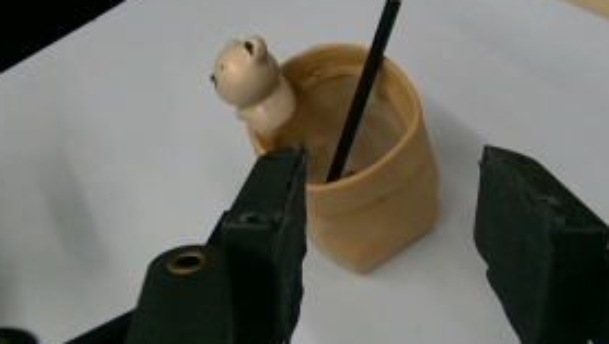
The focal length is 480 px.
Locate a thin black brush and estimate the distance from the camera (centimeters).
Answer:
(384, 27), 18.3 centimeters

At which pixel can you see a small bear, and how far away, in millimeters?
(248,82), 183 millimeters

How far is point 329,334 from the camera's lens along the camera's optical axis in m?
0.213

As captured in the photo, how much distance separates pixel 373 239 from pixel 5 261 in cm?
24.2

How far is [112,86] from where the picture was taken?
0.384m

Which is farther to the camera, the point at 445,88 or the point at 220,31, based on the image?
the point at 220,31

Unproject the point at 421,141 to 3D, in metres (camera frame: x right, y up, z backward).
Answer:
(0.044, 0.012, -0.175)

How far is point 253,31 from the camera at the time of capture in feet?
1.198

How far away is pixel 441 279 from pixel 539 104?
112 mm

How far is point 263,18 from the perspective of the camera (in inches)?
14.61

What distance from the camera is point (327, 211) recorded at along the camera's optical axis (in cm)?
17.7

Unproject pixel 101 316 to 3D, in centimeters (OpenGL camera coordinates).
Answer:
(-10.5, -7.5, -26.2)

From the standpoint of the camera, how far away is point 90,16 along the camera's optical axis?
1.760 ft

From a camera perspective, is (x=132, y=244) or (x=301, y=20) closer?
(x=132, y=244)

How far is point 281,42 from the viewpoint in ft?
1.136

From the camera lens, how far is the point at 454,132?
0.824 feet

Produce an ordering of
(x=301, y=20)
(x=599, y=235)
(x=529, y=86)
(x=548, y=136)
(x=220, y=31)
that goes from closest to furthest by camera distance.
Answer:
(x=599, y=235)
(x=548, y=136)
(x=529, y=86)
(x=301, y=20)
(x=220, y=31)

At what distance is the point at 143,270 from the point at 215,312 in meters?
0.224

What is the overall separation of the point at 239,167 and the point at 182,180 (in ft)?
0.124
